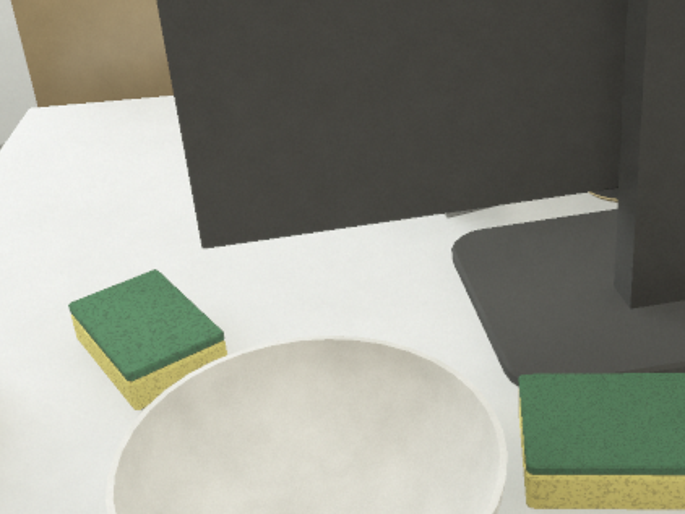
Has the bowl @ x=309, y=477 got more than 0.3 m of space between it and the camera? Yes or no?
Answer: yes
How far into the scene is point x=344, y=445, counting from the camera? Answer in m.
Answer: about 0.490 m
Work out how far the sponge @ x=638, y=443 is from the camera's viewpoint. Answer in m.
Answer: about 0.453 m
